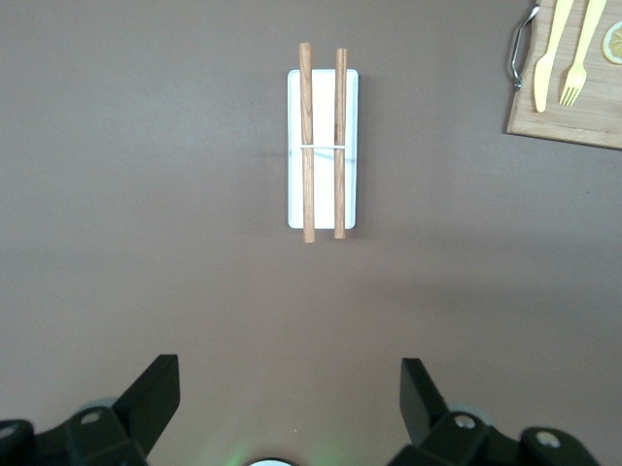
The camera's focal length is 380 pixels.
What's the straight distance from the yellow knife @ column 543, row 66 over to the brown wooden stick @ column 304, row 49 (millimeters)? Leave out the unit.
354

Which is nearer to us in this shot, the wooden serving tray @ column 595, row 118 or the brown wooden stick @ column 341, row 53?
brown wooden stick

